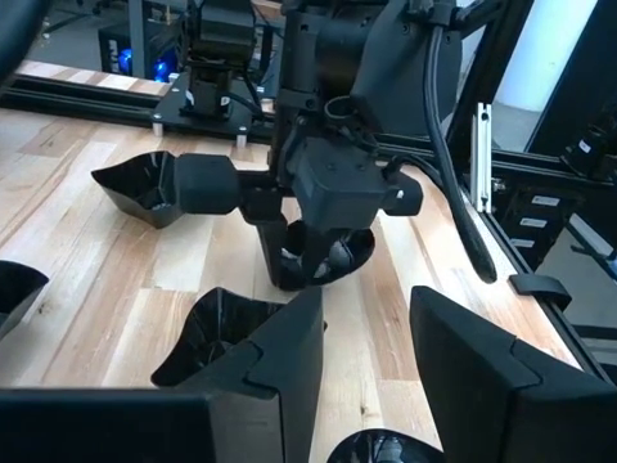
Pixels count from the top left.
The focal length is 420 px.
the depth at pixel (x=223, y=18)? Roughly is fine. 18 inches
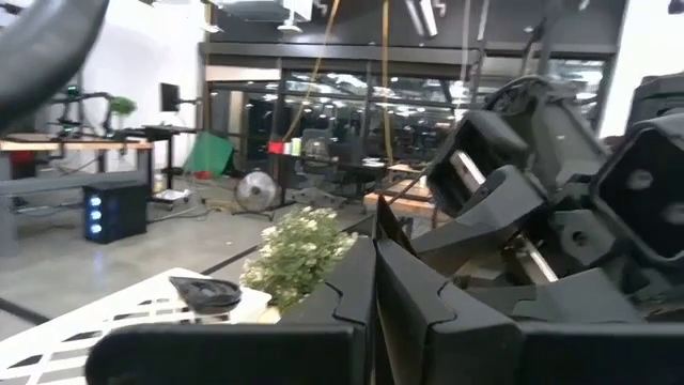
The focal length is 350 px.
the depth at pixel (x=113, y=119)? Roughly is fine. 129 inches
